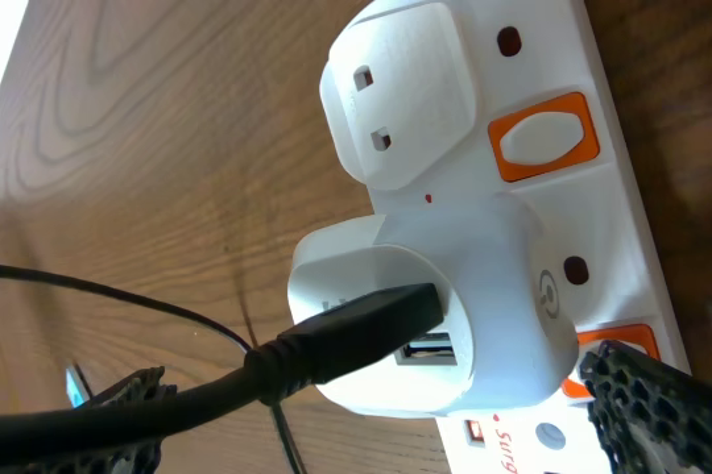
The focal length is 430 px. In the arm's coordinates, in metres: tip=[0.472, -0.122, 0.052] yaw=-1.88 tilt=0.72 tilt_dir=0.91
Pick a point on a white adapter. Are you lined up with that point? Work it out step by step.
White adapter: at (470, 248)
Spot straight below the gripper: (373, 384)
Error right in the image ≈ 0.020 m
Error up in the image ≈ 0.035 m
Image right, in the arm's axes = (cos(yaw), sin(yaw)) = (cos(-1.88), sin(-1.88)) = (-0.304, -0.953)
Image up, in the arm's axes = (-sin(yaw), cos(yaw)) = (0.953, -0.304)
Move = error right × image right + error up × image up = 0.020 × (-0.304, -0.953) + 0.035 × (0.953, -0.304) = (0.027, -0.030) m
Target = tip + move = (0.472, -0.122) + (0.027, -0.030) = (0.499, -0.152) m
Length of the move = √(0.027² + (-0.030)²) = 0.040 m
Lined up (within 0.02 m)? 0.040 ≥ 0.02, so no
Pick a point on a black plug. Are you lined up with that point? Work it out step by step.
Black plug: at (354, 335)
Spot straight below the gripper: (373, 384)
Error right in the image ≈ 0.015 m (as if seen from straight overhead; perspective puts the point's pixel left of the landing spot)
Error up in the image ≈ 0.025 m
Image right, in the arm's axes = (cos(yaw), sin(yaw)) = (cos(-1.88), sin(-1.88)) = (-0.304, -0.953)
Image up, in the arm's axes = (-sin(yaw), cos(yaw)) = (0.953, -0.304)
Move = error right × image right + error up × image up = 0.015 × (-0.304, -0.953) + 0.025 × (0.953, -0.304) = (0.019, -0.022) m
Target = tip + move = (0.472, -0.122) + (0.019, -0.022) = (0.491, -0.144) m
Length of the move = √(0.019² + (-0.022)²) = 0.029 m
Lined up (within 0.02 m)? 0.029 ≥ 0.02, so no
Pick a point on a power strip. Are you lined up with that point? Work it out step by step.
Power strip: at (464, 90)
Spot straight below the gripper: (373, 384)
Error right in the image ≈ 0.005 m
Error up in the image ≈ 0.067 m
Image right, in the arm's axes = (cos(yaw), sin(yaw)) = (cos(-1.88), sin(-1.88)) = (-0.304, -0.953)
Image up, in the arm's axes = (-sin(yaw), cos(yaw)) = (0.953, -0.304)
Move = error right × image right + error up × image up = 0.005 × (-0.304, -0.953) + 0.067 × (0.953, -0.304) = (0.062, -0.025) m
Target = tip + move = (0.472, -0.122) + (0.062, -0.025) = (0.534, -0.147) m
Length of the move = √(0.062² + (-0.025)²) = 0.067 m
Lined up (within 0.02 m)? 0.067 ≥ 0.02, so no
